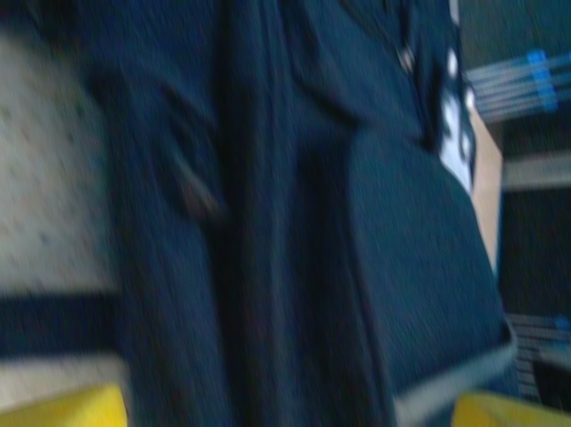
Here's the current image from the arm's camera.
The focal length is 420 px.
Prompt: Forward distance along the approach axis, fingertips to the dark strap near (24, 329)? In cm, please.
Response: 5.3 centimetres

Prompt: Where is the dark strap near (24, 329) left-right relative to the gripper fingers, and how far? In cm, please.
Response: 9.5 centimetres left

